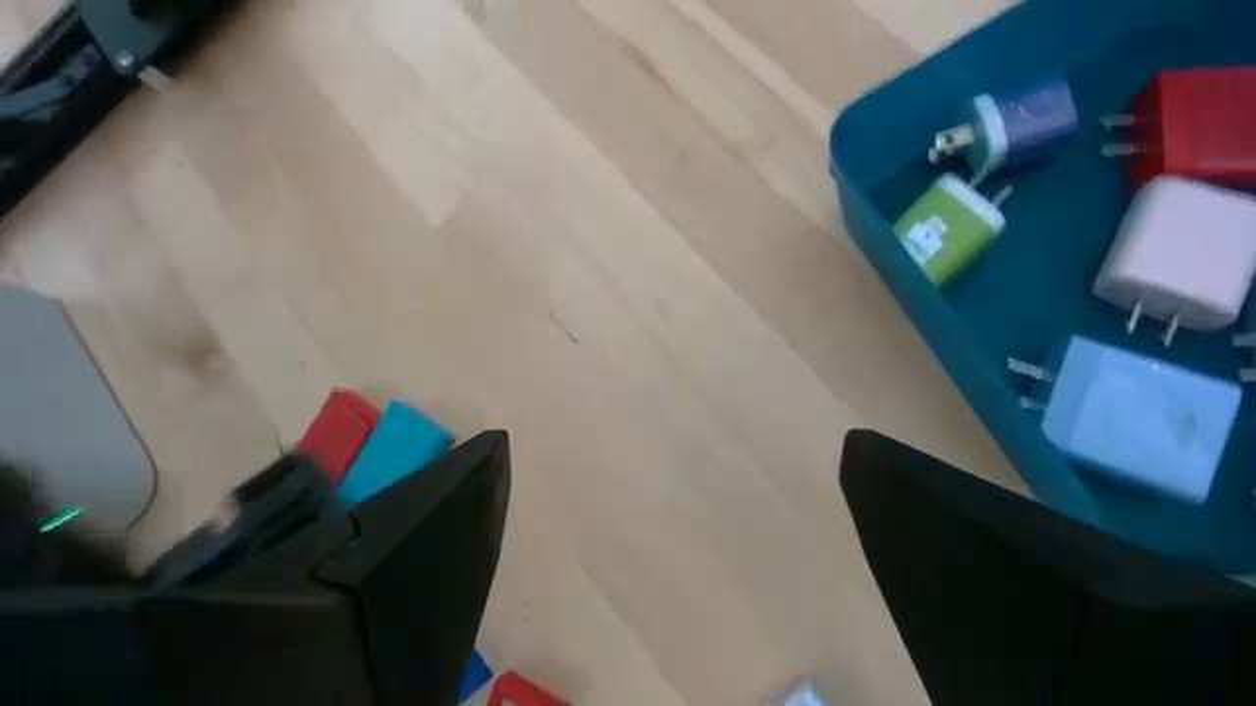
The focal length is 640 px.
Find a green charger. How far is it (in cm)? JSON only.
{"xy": [952, 222], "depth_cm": 25.1}
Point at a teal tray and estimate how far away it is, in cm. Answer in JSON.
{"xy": [1017, 304], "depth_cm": 27.0}
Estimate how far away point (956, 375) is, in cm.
26.1
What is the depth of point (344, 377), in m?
0.347
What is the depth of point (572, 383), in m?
0.315
